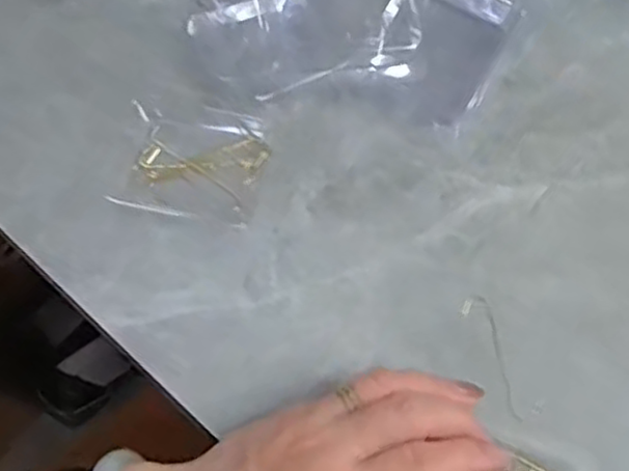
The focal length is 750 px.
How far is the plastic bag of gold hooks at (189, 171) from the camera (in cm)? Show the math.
Opposite edges: (107, 197), (271, 150)
Real size ≈ 8.9 cm
Apparent size = sqrt((271 - 107)^2 + (197 - 150)^2) = 171 px
Depth = focal length * real size / apparent size = 750 * 8.9 / 171 = 39.0 cm
